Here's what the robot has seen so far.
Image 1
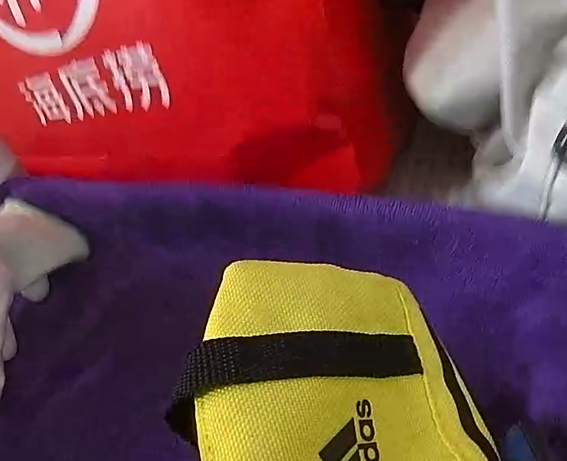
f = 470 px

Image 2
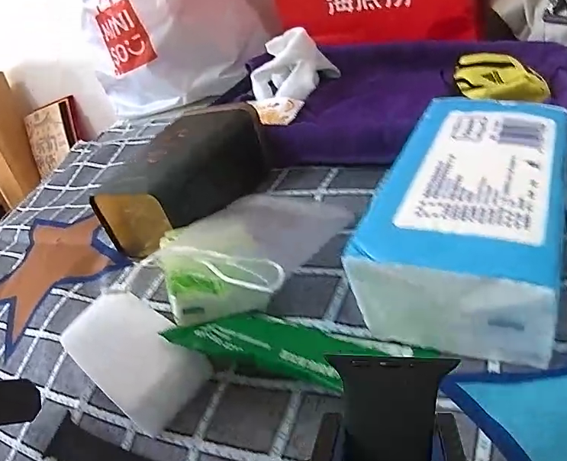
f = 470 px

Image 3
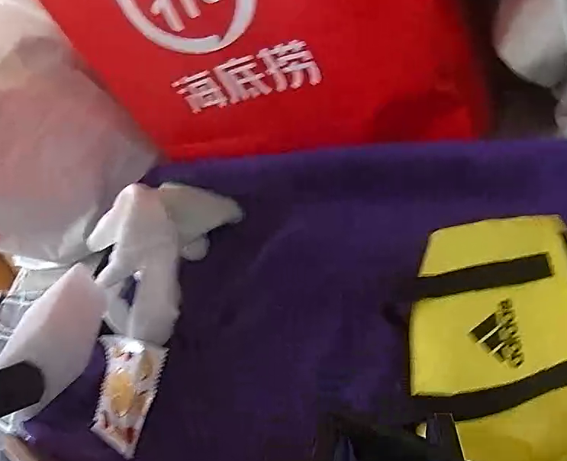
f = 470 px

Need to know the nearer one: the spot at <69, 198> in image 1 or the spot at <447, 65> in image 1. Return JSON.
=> {"result": "spot at <447, 65> in image 1"}
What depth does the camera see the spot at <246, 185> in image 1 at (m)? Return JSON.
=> {"result_m": 0.197}
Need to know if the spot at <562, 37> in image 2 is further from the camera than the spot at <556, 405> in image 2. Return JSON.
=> {"result": true}
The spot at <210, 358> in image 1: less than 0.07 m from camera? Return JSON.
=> {"result": false}
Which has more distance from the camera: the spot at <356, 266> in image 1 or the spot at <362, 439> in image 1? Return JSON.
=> {"result": "spot at <356, 266> in image 1"}
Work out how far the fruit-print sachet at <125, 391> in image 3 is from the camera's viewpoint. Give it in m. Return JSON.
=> {"result_m": 0.251}
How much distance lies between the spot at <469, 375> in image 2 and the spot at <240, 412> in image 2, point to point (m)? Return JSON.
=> {"result_m": 0.107}
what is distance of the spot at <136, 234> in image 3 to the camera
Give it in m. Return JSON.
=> {"result_m": 0.254}
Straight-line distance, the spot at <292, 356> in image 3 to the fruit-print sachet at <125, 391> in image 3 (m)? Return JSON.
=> {"result_m": 0.106}
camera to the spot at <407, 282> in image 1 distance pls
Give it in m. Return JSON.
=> {"result_m": 0.167}
